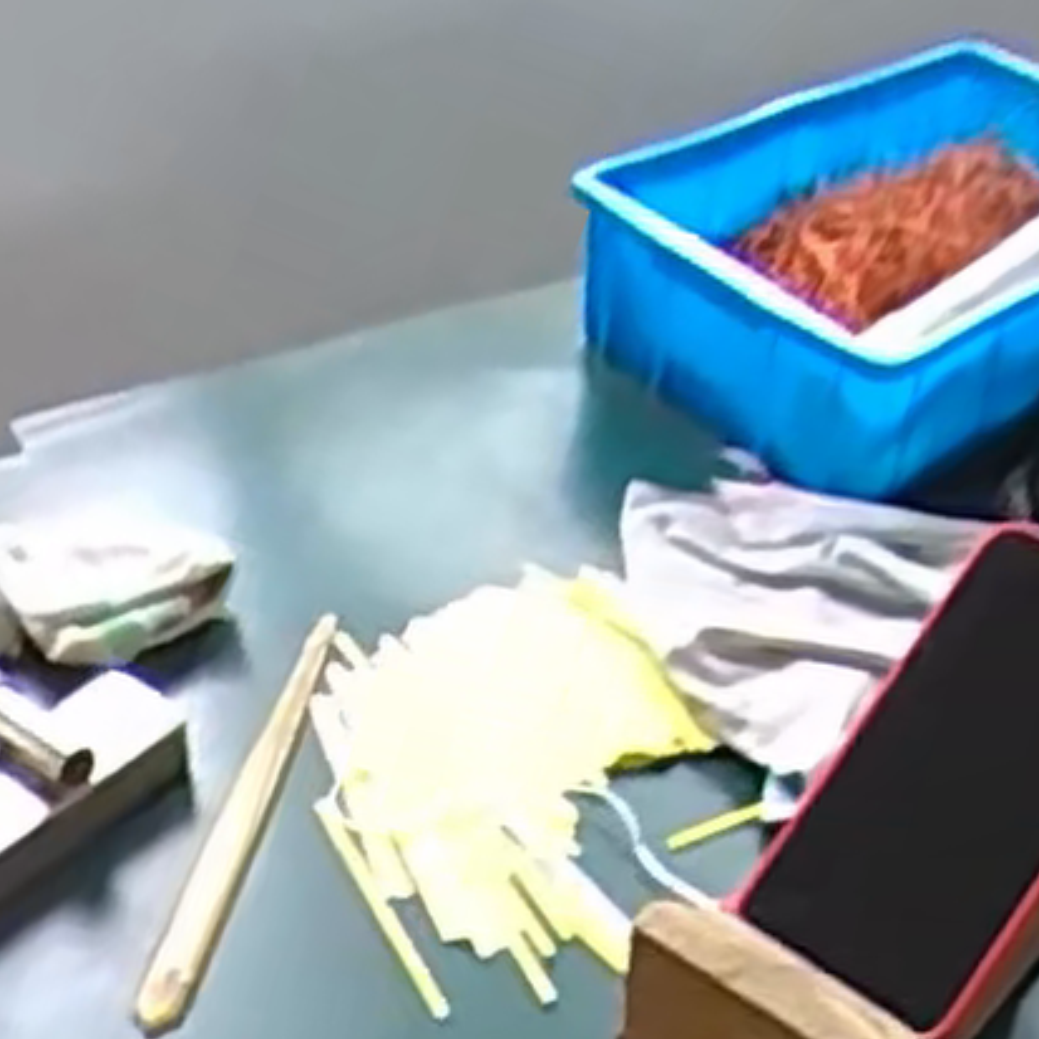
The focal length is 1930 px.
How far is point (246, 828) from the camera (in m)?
0.688
